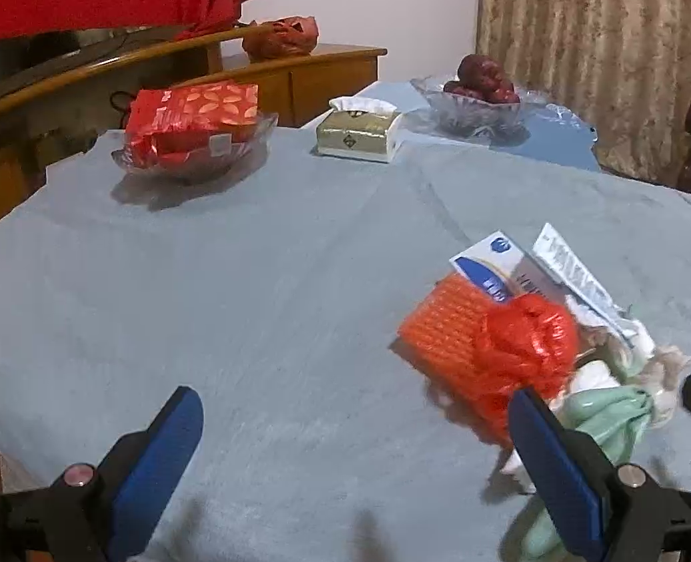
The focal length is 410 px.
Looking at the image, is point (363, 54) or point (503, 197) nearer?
point (503, 197)

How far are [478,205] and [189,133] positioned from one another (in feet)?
1.198

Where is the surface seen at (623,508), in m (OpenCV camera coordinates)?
(0.055, 0.045, 0.058)

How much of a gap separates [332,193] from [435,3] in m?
2.119

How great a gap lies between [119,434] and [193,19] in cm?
115.2

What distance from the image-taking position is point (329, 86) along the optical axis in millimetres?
1340

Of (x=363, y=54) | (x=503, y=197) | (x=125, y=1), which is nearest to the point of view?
(x=503, y=197)

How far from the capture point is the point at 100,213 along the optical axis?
523 mm

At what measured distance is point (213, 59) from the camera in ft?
3.559

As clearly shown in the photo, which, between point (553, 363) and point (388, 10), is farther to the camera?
point (388, 10)

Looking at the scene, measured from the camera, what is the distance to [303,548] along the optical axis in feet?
0.617

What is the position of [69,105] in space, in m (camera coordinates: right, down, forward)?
(-0.985, -0.621, 1.116)

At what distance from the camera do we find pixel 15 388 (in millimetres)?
270

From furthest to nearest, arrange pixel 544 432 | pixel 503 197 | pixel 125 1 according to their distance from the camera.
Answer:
pixel 125 1 > pixel 503 197 > pixel 544 432

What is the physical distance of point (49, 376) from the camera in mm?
283

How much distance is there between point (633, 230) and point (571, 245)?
0.389ft

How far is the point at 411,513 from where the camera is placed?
20.2cm

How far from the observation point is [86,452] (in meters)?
0.230

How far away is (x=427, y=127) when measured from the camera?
0.743 meters

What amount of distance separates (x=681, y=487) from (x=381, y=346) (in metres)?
0.252

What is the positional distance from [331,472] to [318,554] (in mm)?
54

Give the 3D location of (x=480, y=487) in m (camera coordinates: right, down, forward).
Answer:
(0.079, 0.122, 0.211)

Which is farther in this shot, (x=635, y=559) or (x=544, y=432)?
(x=544, y=432)
